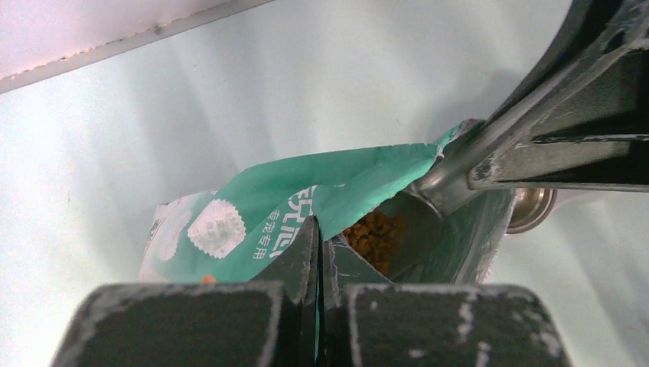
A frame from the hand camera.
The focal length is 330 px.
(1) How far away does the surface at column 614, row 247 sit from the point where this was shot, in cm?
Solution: roughly 46.4 cm
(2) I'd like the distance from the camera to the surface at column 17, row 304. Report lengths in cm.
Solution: roughly 42.7 cm
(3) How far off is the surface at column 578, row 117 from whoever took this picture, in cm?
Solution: roughly 14.6 cm
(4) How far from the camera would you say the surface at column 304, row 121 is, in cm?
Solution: roughly 46.6 cm
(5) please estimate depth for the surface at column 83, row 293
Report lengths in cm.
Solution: roughly 43.1 cm
